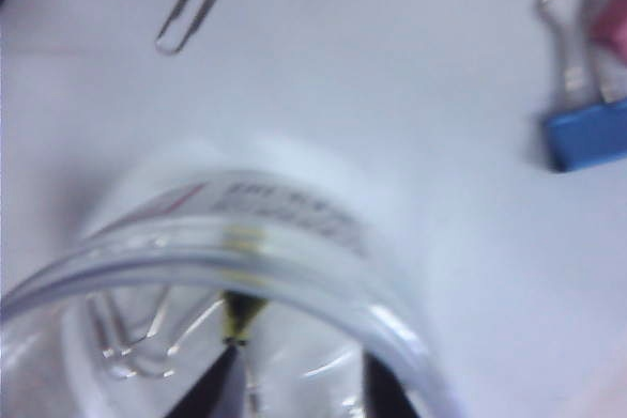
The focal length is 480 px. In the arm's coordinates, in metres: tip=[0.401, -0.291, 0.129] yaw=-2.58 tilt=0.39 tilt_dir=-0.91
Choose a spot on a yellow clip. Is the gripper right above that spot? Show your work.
Yellow clip: pixel (242, 316)
Spot straight below the gripper: (322, 287)
Error right in the picture ≈ -0.023 m
Error up in the picture ≈ -0.010 m
Picture right, in the arm's axes = (cos(yaw), sin(yaw)) = (cos(-2.58), sin(-2.58)) = (-0.846, -0.533)
Picture up, in the arm's axes = (-sin(yaw), cos(yaw)) = (0.533, -0.846)
Move = error right · picture right + error up · picture up = -0.023 · (-0.846, -0.533) + (-0.010) · (0.533, -0.846) = (0.014, 0.021) m
New position = tip + move = (0.401, -0.291) + (0.014, 0.021) = (0.415, -0.270) m
Length of the move = √(0.014² + 0.021²) = 0.025 m
Lined up (within 0.02 m)? 0.025 ≥ 0.02, so no
